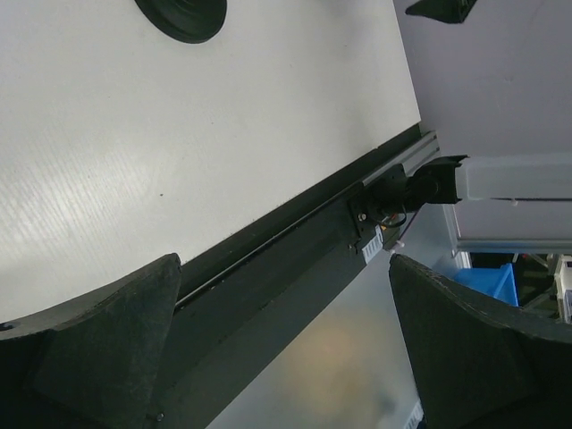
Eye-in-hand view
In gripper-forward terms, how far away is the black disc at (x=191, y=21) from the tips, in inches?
~12in.
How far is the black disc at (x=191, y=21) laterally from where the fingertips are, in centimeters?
Left: 10cm.
